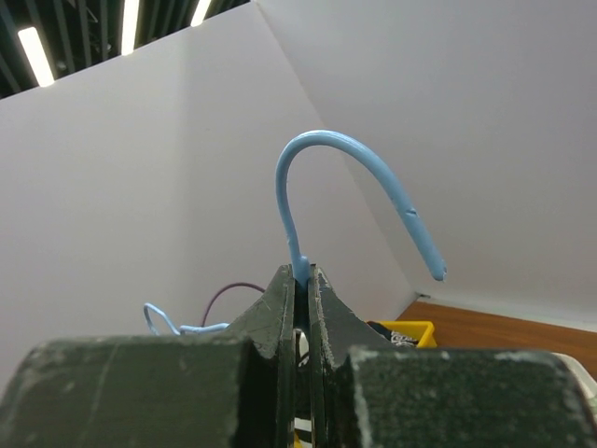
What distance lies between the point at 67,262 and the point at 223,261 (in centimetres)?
30.9

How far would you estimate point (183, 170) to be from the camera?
0.818 m

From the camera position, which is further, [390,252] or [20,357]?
[390,252]

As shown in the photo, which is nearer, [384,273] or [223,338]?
[223,338]

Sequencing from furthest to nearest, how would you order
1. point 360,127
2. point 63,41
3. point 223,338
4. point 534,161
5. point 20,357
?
1. point 63,41
2. point 360,127
3. point 20,357
4. point 534,161
5. point 223,338

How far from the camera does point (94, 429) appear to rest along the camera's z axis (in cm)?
2.9

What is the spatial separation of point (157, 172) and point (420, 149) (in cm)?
57.2

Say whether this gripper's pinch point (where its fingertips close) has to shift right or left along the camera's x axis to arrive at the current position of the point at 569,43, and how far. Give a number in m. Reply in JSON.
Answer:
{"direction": "right", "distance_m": 0.362}

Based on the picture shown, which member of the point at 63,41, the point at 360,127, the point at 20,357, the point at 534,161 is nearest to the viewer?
the point at 534,161

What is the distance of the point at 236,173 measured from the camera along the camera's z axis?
0.874 metres

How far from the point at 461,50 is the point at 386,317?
72.4 centimetres

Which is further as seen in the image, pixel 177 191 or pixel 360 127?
pixel 360 127

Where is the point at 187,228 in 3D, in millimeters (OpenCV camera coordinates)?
(-265, -3, 818)

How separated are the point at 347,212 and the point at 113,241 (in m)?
0.581

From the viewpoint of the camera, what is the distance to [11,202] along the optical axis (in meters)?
0.675

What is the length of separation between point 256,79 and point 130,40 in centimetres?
296.9

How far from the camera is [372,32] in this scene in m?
0.715

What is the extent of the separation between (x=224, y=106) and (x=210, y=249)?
1.108 feet

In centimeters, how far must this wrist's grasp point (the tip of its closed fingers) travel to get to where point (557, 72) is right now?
57.8

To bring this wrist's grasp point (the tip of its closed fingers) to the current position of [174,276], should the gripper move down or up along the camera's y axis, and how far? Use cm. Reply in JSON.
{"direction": "down", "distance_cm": 8.5}

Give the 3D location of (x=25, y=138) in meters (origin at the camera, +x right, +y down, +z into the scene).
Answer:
(-0.533, -0.173, 0.689)

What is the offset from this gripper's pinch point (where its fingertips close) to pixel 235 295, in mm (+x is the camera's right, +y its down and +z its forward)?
(-163, 136, 709)

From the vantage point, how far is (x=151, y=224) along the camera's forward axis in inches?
30.86

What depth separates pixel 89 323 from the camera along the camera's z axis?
72.1 cm

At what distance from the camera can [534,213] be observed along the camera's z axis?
67.7cm

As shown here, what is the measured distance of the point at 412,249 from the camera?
1.011 meters

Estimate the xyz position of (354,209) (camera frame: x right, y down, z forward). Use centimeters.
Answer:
(13.7, -5.6, 103.0)
